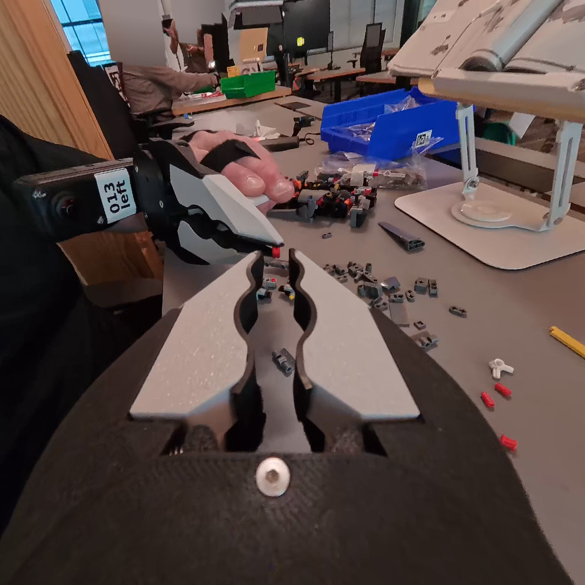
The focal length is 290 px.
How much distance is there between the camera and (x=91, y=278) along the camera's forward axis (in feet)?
2.457

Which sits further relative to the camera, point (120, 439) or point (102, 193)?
point (102, 193)

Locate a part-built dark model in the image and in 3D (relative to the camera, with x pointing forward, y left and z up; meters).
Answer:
[333, 197], at (0.485, -0.069, 0.164)

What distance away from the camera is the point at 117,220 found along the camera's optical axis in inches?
8.85

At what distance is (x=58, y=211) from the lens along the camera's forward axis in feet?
0.599

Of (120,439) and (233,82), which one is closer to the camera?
(120,439)

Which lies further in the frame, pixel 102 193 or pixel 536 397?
pixel 536 397

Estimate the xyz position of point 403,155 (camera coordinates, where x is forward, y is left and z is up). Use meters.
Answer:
(0.646, -0.248, 0.312)

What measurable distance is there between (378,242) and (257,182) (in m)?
0.260

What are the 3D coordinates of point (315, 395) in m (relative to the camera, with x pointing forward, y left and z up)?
(0.071, -0.005, -0.025)

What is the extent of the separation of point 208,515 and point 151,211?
0.787 feet

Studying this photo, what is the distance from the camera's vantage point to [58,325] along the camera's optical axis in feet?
0.896

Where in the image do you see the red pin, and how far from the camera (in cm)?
(275, 252), 16.8 cm

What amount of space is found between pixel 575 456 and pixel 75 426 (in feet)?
0.925

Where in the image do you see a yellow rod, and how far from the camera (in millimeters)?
[577, 346], 257 millimeters

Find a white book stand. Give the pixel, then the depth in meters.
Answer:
[510, 230], 0.395 meters

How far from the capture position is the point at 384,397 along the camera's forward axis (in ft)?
0.229

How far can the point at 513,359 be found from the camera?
259 millimetres

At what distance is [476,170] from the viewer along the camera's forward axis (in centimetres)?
46.0

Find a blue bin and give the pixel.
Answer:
(389, 127)

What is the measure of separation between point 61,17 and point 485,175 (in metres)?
7.266

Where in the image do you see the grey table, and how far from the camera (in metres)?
[488,308], 0.303 metres

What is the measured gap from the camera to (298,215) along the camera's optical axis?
47.6 cm
